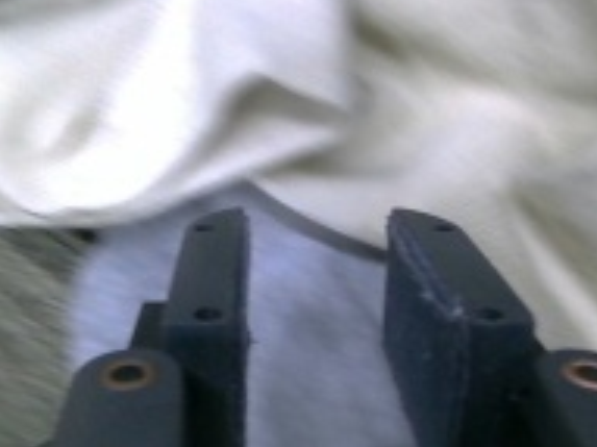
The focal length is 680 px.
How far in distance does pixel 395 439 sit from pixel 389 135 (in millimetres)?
55

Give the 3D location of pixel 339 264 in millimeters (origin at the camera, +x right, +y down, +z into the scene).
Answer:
(7, 7, 124)

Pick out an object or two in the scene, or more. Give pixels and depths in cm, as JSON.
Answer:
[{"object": "grey sock", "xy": [307, 367], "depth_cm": 12.2}]

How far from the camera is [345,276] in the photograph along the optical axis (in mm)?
123

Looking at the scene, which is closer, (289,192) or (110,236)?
(289,192)

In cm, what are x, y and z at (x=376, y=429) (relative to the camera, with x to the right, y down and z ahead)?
(1.3, 3.6, 11.9)

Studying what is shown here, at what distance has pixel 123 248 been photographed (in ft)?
0.476

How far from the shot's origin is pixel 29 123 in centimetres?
13.1

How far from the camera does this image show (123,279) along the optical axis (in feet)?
0.471

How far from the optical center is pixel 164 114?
114 millimetres

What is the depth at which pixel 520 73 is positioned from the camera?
0.414 ft

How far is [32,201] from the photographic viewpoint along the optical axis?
128 mm

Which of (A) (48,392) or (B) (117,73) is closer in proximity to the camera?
(B) (117,73)

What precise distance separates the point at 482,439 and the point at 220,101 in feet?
0.213

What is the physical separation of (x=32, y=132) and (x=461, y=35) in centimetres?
8.4

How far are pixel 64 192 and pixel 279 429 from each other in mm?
61

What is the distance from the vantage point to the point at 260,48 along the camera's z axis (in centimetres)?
11.0

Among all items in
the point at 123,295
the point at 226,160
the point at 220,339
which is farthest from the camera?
the point at 123,295
